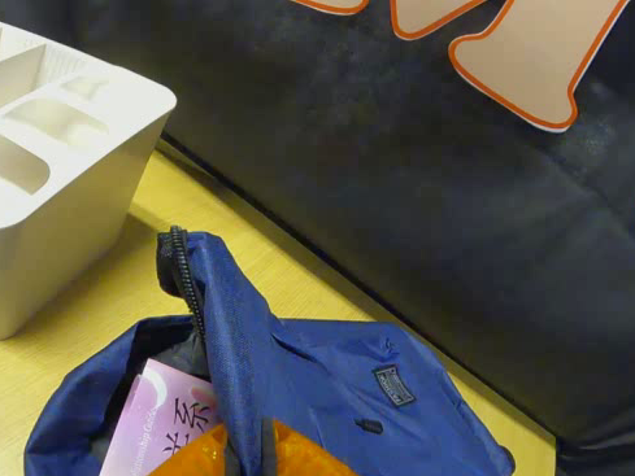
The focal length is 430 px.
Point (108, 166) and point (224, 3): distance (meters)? 0.307 meters
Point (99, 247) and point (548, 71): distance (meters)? 0.494 meters
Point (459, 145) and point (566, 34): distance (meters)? 0.190 meters
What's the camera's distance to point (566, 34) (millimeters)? 308 millimeters
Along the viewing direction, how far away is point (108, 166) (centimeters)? 28.2 centimeters
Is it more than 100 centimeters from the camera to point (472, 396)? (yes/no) No
